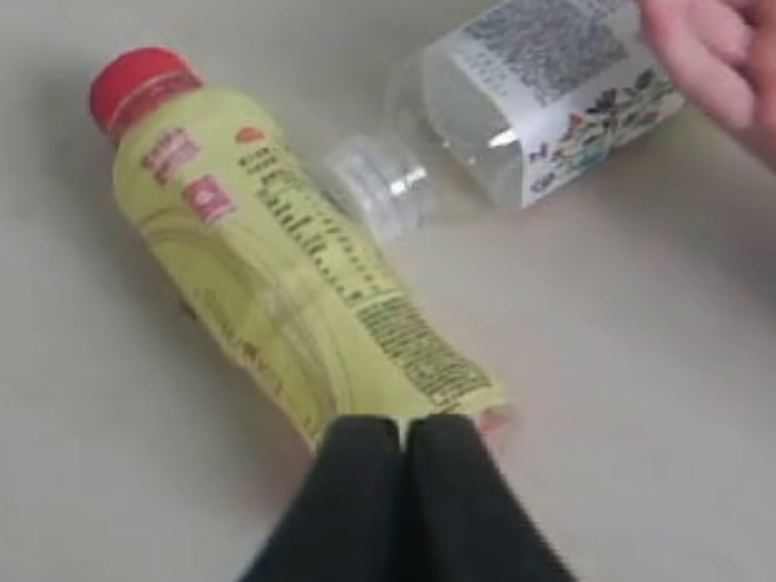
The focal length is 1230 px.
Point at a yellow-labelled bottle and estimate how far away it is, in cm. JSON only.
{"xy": [290, 277], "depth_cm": 38.9}
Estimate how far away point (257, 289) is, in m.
0.391
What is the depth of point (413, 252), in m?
0.465
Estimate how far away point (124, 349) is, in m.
0.445
